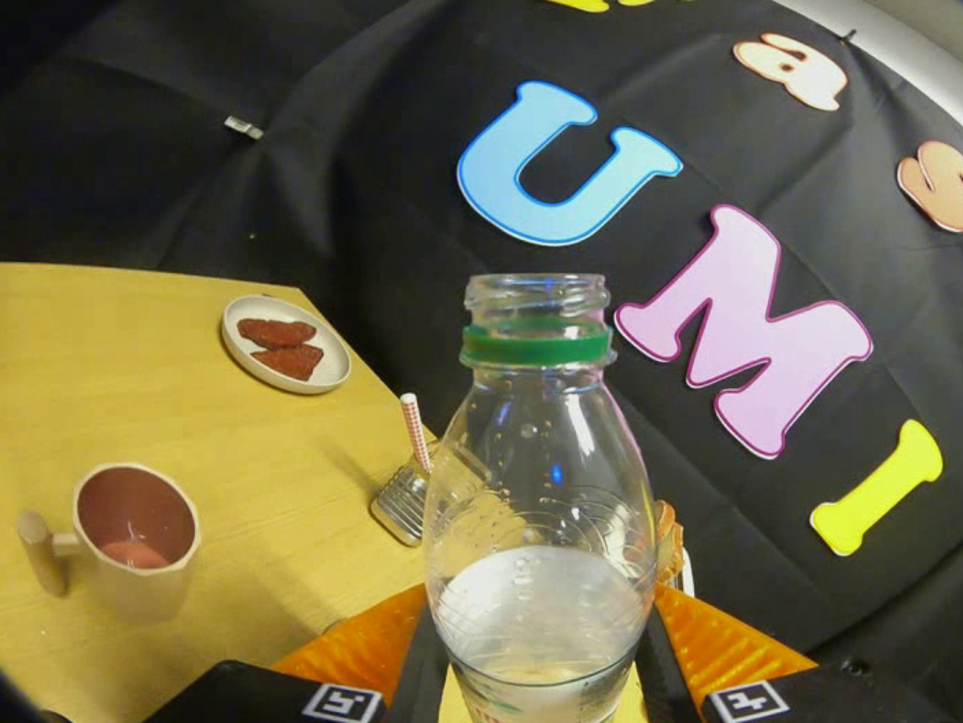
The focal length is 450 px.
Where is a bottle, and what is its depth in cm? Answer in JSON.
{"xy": [541, 508], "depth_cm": 9.3}
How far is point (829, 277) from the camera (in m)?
0.587
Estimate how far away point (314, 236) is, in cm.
77.2
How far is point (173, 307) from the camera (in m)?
0.493
